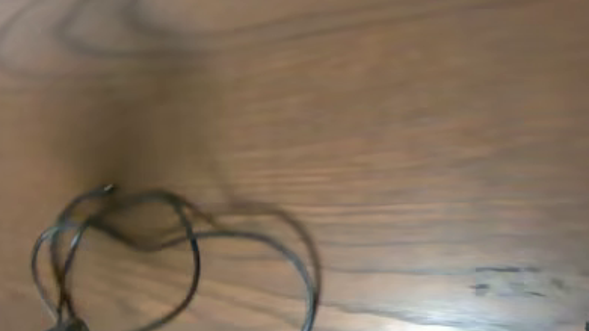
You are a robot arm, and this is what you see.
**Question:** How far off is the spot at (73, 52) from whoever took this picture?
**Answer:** Around 17.4 inches.

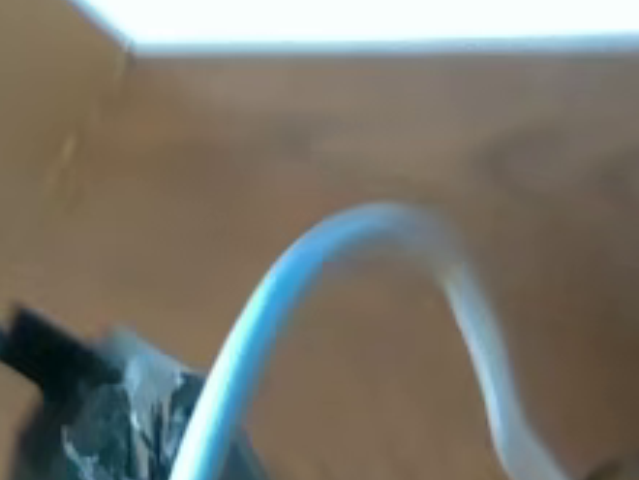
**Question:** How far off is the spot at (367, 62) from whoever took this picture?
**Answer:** Around 32.1 inches.

